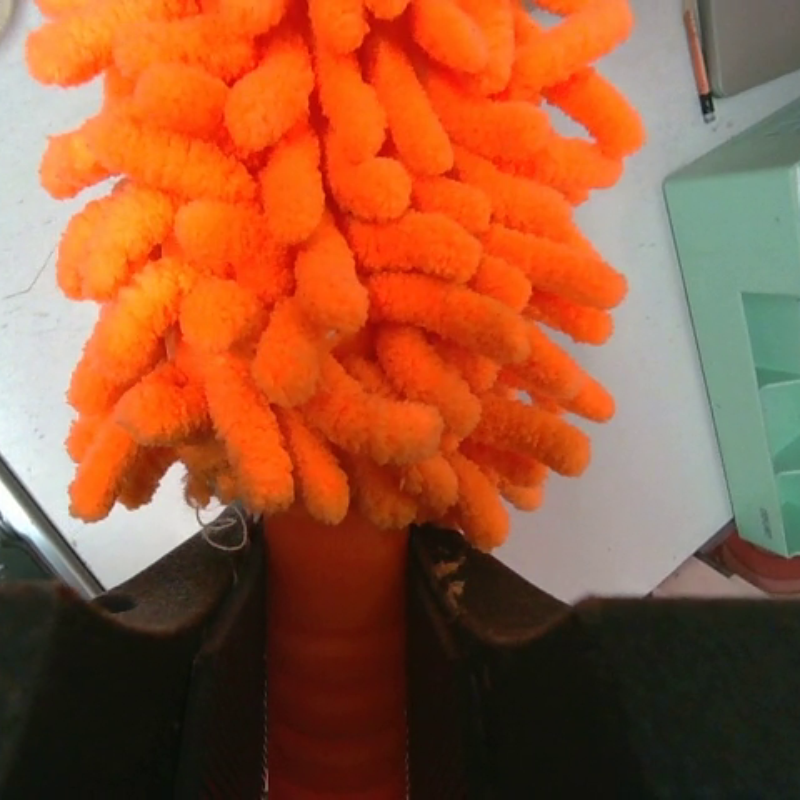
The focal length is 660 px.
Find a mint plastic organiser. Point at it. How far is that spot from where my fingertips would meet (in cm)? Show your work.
Where the fingertips would meet: at (339, 484), depth ≈ 14.9 cm
Mint plastic organiser: at (775, 242), depth ≈ 41.0 cm
Ahead = object depth - fingertip depth = 41.0 - 14.9 = 26.1 cm
Right of the fingertips ≈ 27.0 cm
Down from the fingertips ≈ -12.0 cm
Straight-line distance = √(ahead² + right² + down²) = √(26.1² + 27.0² + (-12.0)²) = 39.4 cm
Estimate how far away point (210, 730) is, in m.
0.063
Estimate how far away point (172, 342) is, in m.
0.094
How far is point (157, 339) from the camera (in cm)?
9.1
